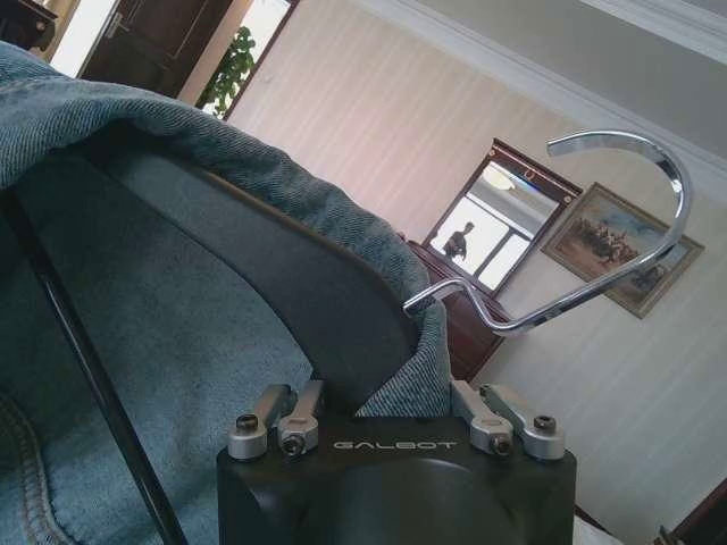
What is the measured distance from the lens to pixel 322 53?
12.616 feet

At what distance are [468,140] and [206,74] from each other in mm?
2944

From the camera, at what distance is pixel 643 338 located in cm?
292.3

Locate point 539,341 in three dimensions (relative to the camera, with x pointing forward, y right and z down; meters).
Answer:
(3.161, 1.296, 0.469)

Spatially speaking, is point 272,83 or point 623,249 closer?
point 623,249

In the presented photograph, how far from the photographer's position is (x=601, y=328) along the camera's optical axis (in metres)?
3.017

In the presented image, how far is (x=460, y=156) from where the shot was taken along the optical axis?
3406 mm

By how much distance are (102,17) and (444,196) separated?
317.1cm

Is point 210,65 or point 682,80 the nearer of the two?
point 682,80

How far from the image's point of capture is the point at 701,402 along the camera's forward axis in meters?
2.789

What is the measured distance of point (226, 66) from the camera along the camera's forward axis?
5076mm

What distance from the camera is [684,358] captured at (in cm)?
283.3

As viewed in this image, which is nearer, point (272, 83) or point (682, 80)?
point (682, 80)

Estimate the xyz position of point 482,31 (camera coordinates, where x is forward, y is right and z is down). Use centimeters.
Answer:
(319.6, 90.5, -177.8)

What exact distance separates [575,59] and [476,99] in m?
0.758

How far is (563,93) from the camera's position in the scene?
3.129 meters

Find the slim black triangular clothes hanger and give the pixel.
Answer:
(329, 312)

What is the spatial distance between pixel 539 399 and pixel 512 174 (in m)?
1.629
